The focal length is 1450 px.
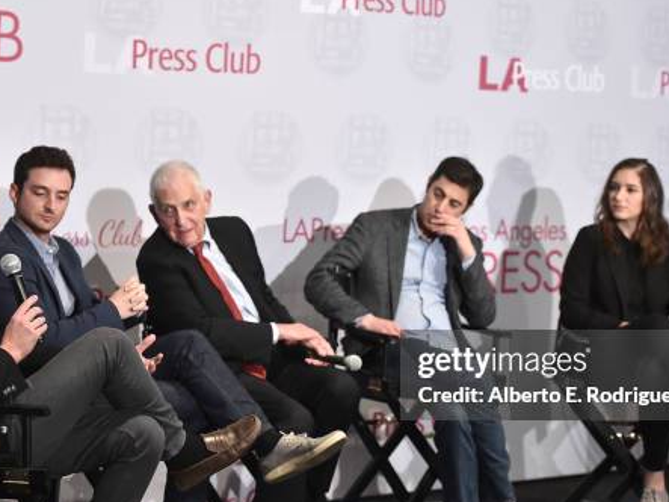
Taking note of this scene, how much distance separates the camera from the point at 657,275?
18.8 feet

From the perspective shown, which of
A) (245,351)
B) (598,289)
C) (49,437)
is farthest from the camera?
(598,289)

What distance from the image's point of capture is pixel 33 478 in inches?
155

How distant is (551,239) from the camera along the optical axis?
654 cm

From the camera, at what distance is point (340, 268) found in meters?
5.41

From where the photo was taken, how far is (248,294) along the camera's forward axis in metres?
5.14

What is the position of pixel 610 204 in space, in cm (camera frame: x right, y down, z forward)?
(109, -18, 575)

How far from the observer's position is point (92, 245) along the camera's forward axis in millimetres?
5408

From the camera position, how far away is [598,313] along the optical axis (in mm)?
5599

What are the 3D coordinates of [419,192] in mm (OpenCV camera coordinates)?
(360, -248, 6185)

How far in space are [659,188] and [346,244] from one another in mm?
1305

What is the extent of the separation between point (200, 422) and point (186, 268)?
621 millimetres

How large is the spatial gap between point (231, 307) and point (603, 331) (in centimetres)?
149

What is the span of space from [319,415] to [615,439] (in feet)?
3.87

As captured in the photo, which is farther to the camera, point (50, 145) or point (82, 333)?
point (50, 145)

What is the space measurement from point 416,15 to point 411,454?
188 cm

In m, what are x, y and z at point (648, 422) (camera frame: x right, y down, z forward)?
(1.14, 0.62, 5.25)

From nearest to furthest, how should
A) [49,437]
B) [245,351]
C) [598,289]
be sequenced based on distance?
[49,437] → [245,351] → [598,289]

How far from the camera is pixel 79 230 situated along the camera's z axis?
5.37m

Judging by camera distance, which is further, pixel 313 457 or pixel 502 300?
pixel 502 300

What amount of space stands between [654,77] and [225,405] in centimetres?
324

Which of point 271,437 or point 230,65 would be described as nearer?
point 271,437

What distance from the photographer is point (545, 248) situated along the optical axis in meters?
6.53
